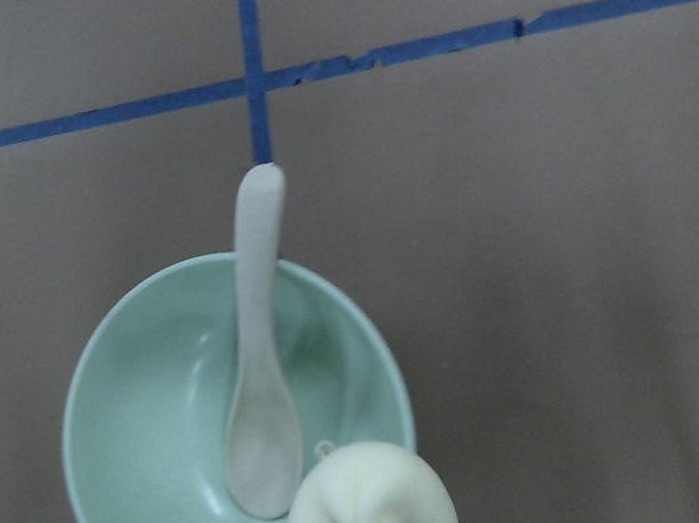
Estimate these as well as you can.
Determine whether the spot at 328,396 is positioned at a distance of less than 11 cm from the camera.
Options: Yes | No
No
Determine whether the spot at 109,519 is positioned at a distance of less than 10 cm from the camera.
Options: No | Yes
No
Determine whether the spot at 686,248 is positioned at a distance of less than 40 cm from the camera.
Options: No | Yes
Yes
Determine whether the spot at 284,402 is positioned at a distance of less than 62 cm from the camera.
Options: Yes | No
Yes
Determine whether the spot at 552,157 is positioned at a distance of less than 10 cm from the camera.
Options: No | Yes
No
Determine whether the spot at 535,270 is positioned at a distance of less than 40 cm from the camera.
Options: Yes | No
Yes
